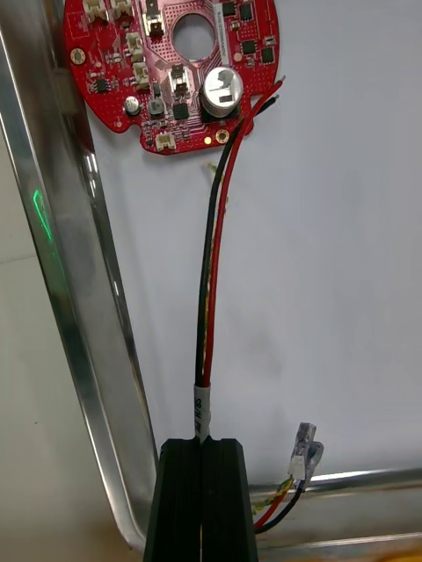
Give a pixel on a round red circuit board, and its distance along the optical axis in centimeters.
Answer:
(167, 70), 14.7 centimeters

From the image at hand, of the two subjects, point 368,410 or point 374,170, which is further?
point 368,410

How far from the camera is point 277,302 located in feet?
0.577

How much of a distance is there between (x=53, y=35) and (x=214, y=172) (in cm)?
9.0

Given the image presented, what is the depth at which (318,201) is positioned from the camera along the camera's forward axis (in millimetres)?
164

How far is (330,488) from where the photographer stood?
0.192m

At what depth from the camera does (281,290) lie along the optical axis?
17.4 centimetres

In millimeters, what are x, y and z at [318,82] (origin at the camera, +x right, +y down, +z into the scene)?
(51, -88, 153)

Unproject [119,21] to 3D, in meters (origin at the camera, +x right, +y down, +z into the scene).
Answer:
(-0.035, -0.107, 0.141)

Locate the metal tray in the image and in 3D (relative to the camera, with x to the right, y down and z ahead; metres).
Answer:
(53,290), at (-0.065, 0.004, 0.149)

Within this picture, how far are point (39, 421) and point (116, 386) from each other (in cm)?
7.0

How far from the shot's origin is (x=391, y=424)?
18.7 cm

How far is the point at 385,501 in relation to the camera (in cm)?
18.2

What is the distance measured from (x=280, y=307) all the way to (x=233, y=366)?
0.040 meters

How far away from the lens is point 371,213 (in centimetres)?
16.4

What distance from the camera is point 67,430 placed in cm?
20.3

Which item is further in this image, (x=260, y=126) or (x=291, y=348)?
(x=291, y=348)

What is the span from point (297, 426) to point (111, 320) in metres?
0.117
